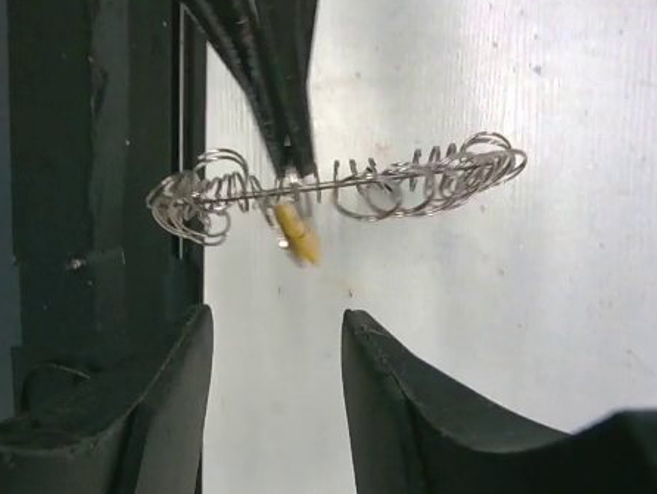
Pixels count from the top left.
In terms of distance to the camera, between the surface at 178,248 and the surface at 177,437 the larger belongs to the surface at 178,248.
Measured from the camera, the surface at 635,14 is 36.9 centimetres away.
Measured from the camera, the surface at 227,345 is 42.3 centimetres away.
The distance from the camera to the surface at 379,304 is 40.6 centimetres.
Looking through the camera, the surface at 262,155 is about 40.7 centimetres away.
From where the picture was taken, the surface at 413,55 is about 38.8 centimetres away.
